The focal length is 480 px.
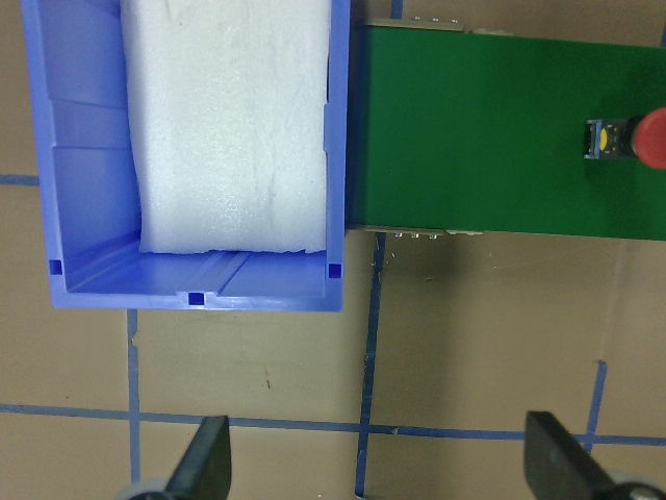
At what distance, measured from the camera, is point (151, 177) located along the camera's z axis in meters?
0.418

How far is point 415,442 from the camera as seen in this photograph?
1.683ft

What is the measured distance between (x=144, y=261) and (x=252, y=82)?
6.99 inches

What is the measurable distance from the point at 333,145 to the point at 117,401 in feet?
1.215

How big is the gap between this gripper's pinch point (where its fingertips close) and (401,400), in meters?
0.360

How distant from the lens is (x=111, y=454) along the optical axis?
0.514 meters

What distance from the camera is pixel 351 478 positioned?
20.53 inches

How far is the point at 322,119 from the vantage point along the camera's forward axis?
40.9 cm

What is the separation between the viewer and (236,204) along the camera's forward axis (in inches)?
16.70

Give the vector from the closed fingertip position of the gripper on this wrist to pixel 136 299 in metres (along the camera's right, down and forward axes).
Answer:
(-0.150, -0.025, 0.174)

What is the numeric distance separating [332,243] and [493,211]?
14.5cm

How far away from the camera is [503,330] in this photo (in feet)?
1.599

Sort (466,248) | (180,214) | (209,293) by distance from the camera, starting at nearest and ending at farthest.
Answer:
(209,293) → (180,214) → (466,248)

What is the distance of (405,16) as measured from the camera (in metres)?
0.426

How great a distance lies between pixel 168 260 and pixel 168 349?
11.8cm

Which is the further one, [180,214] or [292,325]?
[292,325]

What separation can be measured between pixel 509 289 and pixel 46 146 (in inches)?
16.14

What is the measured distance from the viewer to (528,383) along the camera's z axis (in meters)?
0.500

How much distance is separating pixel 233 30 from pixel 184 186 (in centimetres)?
13.6

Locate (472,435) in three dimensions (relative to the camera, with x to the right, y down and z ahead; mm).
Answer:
(145, 195, 512)

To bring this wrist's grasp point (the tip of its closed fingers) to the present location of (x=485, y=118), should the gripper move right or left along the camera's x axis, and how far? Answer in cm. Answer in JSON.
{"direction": "right", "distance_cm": 10.4}

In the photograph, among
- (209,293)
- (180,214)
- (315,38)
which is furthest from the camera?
(180,214)

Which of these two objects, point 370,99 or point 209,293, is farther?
point 370,99

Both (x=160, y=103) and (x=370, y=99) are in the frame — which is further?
(x=160, y=103)

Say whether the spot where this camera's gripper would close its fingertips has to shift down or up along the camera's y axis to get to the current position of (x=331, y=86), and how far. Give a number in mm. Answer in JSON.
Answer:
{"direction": "up", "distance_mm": 161}

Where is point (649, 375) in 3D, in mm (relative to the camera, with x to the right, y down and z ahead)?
(326, 128, 500)

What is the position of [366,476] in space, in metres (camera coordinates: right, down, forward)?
(0.033, 0.242, 0.521)
